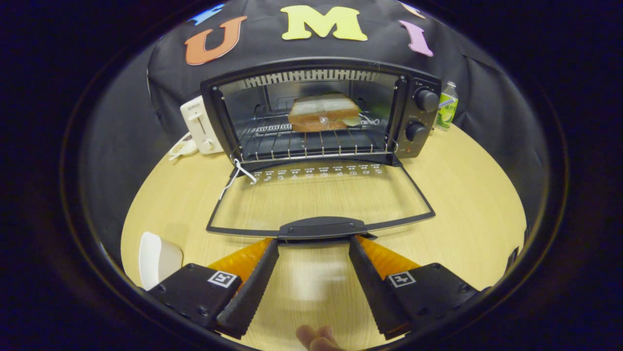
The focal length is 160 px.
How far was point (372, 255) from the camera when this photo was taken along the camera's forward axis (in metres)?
0.107

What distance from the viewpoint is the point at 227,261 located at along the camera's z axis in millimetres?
91

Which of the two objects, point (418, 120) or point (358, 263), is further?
point (418, 120)

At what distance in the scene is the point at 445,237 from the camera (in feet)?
0.535

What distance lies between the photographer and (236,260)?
0.096 metres

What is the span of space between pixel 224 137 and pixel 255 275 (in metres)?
0.196

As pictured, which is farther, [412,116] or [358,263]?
[412,116]

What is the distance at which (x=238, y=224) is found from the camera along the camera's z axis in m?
0.196

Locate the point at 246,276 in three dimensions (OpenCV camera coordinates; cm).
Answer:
(-4.6, 7.1, 7.9)

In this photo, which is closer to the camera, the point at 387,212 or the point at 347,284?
the point at 347,284

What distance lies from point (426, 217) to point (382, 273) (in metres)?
0.120

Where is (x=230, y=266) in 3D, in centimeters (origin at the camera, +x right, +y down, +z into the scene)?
(-5.9, 6.8, 8.5)

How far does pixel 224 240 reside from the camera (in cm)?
17.9

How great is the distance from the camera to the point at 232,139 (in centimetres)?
19.5

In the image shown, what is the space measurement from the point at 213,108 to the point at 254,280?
0.211 m

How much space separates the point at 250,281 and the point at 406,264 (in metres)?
0.105

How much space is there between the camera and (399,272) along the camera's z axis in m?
0.077
